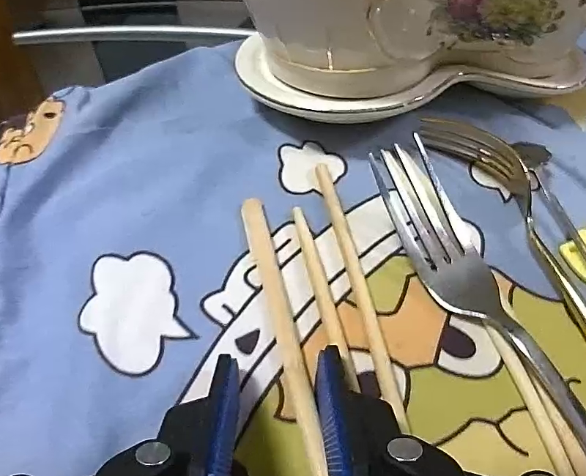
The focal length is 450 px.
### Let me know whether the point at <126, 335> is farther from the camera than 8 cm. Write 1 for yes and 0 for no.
1

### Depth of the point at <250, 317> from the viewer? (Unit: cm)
Approx. 14.1 cm.

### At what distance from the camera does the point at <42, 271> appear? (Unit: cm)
Approx. 15.1 cm.

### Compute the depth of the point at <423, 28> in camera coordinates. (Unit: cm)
Approx. 15.3 cm.

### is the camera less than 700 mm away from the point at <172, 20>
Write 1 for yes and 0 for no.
1

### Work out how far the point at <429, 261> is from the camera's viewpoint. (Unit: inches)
Approx. 5.8 in.

